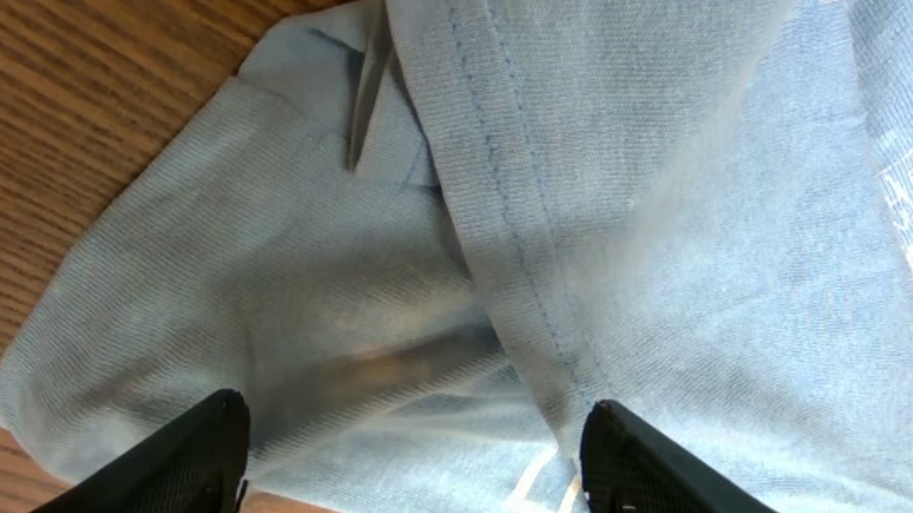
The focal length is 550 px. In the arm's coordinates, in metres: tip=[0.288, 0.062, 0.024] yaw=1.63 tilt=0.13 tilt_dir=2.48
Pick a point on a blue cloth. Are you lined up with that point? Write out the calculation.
Blue cloth: at (554, 184)
Going straight down, the gripper lands at: (406, 351)
Offset right in the image ~ 0.023 m
Offset up in the image ~ 0.041 m
Image right, in the arm's axes = (cos(yaw), sin(yaw)) = (cos(1.63), sin(1.63)) = (-0.059, 0.998)
Image up, in the arm's axes = (-sin(yaw), cos(yaw)) = (-0.998, -0.059)
Move = offset right * image right + offset up * image up = 0.023 * (-0.059, 0.998) + 0.041 * (-0.998, -0.059) = (-0.042, 0.021) m
Target = tip + move = (0.288, 0.062) + (-0.042, 0.021) = (0.246, 0.083) m
Length of the move = sqrt((-0.042)**2 + 0.021**2) = 0.047 m
Lined up (within 0.02 m)? 0.047 >= 0.02, so no
